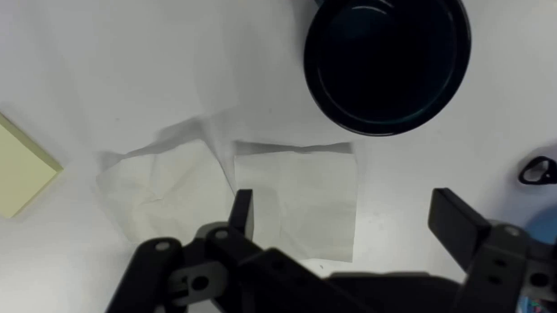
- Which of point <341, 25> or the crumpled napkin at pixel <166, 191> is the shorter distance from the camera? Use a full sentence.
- Comparing point <341, 25> and the crumpled napkin at pixel <166, 191>, the smaller distance from the camera belongs to point <341, 25>.
